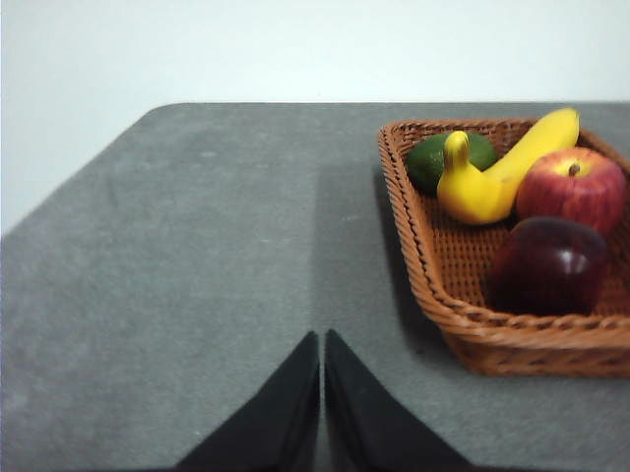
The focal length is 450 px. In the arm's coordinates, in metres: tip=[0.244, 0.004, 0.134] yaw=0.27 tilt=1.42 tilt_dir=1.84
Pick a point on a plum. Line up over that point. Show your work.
Plum: pixel (546, 265)
Where the gripper would land: below the picture
Gap right in the picture ~ 0.124 m
Gap up in the picture ~ 0.117 m
Picture right, in the arm's axes = (cos(yaw), sin(yaw)) = (cos(0.27), sin(0.27)) = (0.964, 0.267)
Picture up, in the arm's axes = (-sin(yaw), cos(yaw)) = (-0.267, 0.964)
Move = gap right * picture right + gap up * picture up = 0.124 * (0.964, 0.267) + 0.117 * (-0.267, 0.964) = (0.088, 0.146) m
Goal = tip + move = (0.244, 0.004) + (0.088, 0.146) = (0.332, 0.150) m
Length of the move = sqrt(0.088**2 + 0.146**2) = 0.170 m
Lined up to begin with (within 0.02 m)? 0.170 >= 0.02, so no
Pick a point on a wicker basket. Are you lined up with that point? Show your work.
Wicker basket: pixel (413, 247)
Where the gripper would land: below the picture
Gap right in the picture ~ 0.052 m
Gap up in the picture ~ 0.130 m
Picture right, in the arm's axes = (cos(yaw), sin(yaw)) = (cos(0.27), sin(0.27)) = (0.964, 0.267)
Picture up, in the arm's axes = (-sin(yaw), cos(yaw)) = (-0.267, 0.964)
Move = gap right * picture right + gap up * picture up = 0.052 * (0.964, 0.267) + 0.130 * (-0.267, 0.964) = (0.015, 0.139) m
Goal = tip + move = (0.244, 0.004) + (0.015, 0.139) = (0.259, 0.143) m
Length of the move = sqrt(0.015**2 + 0.139**2) = 0.140 m
Lined up (within 0.02 m)? 0.140 >= 0.02, so no
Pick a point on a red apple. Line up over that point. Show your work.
Red apple: pixel (571, 187)
Where the gripper would land: below the picture
Gap right in the picture ~ 0.165 m
Gap up in the picture ~ 0.187 m
Picture right, in the arm's axes = (cos(yaw), sin(yaw)) = (cos(0.27), sin(0.27)) = (0.964, 0.267)
Picture up, in the arm's axes = (-sin(yaw), cos(yaw)) = (-0.267, 0.964)
Move = gap right * picture right + gap up * picture up = 0.165 * (0.964, 0.267) + 0.187 * (-0.267, 0.964) = (0.109, 0.224) m
Goal = tip + move = (0.244, 0.004) + (0.109, 0.224) = (0.353, 0.228) m
Length of the move = sqrt(0.109**2 + 0.224**2) = 0.249 m
Lined up to begin with (within 0.02 m)? 0.249 >= 0.02, so no
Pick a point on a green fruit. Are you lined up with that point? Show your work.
Green fruit: pixel (433, 156)
Where the gripper would land: below the picture
Gap right in the picture ~ 0.095 m
Gap up in the picture ~ 0.284 m
Picture right, in the arm's axes = (cos(yaw), sin(yaw)) = (cos(0.27), sin(0.27)) = (0.964, 0.267)
Picture up, in the arm's axes = (-sin(yaw), cos(yaw)) = (-0.267, 0.964)
Move = gap right * picture right + gap up * picture up = 0.095 * (0.964, 0.267) + 0.284 * (-0.267, 0.964) = (0.016, 0.299) m
Goal = tip + move = (0.244, 0.004) + (0.016, 0.299) = (0.260, 0.303) m
Length of the move = sqrt(0.016**2 + 0.299**2) = 0.299 m
Lined up (within 0.02 m)? 0.299 >= 0.02, so no
